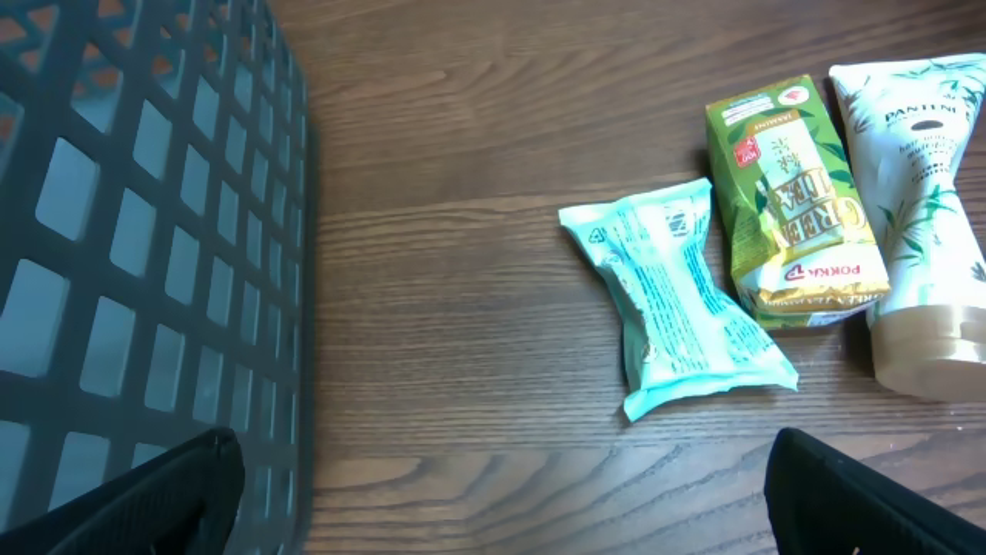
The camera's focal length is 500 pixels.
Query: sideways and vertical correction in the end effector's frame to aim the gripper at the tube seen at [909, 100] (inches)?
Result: It's 8.9 in right and 1.6 in up.
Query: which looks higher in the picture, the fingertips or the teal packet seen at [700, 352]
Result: The teal packet seen at [700, 352] is higher in the picture.
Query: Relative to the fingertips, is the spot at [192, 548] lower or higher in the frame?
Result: The spot at [192, 548] is lower in the frame.
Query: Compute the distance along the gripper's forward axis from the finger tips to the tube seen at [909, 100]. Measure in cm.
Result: About 21.6 cm.
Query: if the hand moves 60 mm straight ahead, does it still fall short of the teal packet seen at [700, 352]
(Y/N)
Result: Y.
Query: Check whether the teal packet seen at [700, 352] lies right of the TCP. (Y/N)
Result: Y.
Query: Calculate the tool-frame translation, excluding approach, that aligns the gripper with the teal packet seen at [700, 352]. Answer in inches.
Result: It's 3.9 in right and 2.5 in down.
